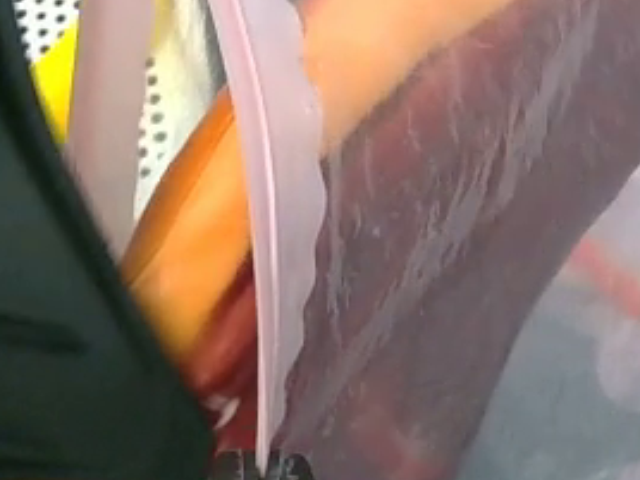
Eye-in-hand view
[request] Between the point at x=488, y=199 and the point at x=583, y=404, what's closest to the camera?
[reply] point at x=488, y=199
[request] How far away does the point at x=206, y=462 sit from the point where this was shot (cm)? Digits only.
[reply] 15.7
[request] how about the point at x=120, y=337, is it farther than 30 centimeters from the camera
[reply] No
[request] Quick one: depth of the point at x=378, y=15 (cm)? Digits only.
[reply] 17.5
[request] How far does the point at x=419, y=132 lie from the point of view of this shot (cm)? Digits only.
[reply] 18.0
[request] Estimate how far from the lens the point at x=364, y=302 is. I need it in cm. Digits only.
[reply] 17.0
